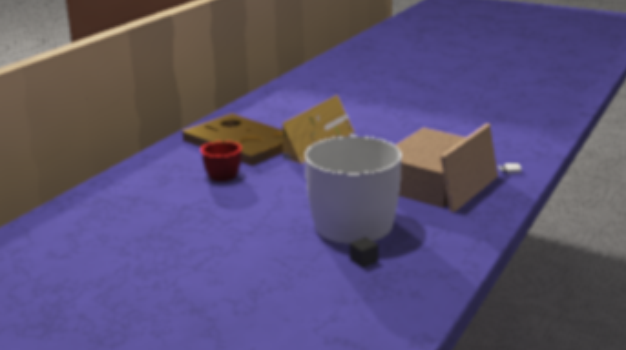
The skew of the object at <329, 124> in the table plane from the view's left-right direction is 56°.
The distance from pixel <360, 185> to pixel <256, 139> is 346 millimetres.
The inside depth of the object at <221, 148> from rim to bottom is 34 millimetres.
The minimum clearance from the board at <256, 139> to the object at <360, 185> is 173 millimetres.
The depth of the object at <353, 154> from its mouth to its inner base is 92 millimetres.
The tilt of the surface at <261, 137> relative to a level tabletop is 3°.
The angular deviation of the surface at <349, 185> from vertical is 1°.
